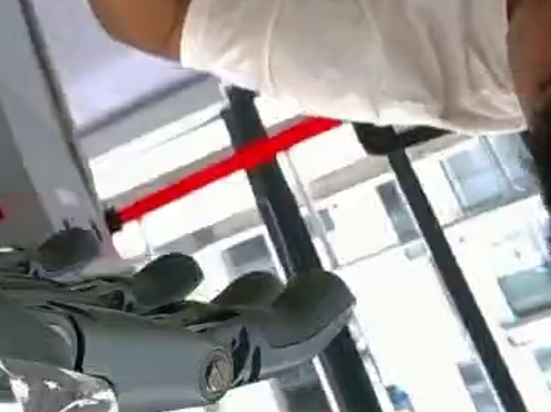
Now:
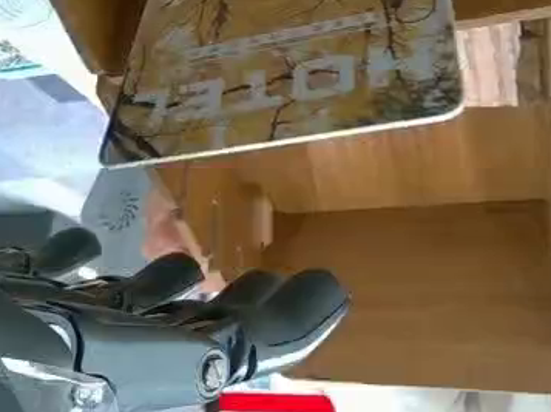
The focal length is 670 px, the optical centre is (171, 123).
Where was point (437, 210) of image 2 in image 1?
out of view
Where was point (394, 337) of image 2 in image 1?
out of view
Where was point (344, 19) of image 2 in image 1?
out of view
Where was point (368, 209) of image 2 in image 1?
out of view
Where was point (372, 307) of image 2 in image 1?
out of view
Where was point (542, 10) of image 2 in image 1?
out of view
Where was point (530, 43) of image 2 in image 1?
out of view
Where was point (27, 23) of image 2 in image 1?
out of view
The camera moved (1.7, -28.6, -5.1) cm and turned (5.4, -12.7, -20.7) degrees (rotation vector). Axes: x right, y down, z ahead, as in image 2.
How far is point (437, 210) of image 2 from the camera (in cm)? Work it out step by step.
In image 1: out of view, so can't triangulate
Depth by eye ≈ 23.4 cm
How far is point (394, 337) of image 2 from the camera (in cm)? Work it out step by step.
In image 1: out of view, so can't triangulate
Depth by eye ≈ 22.3 cm
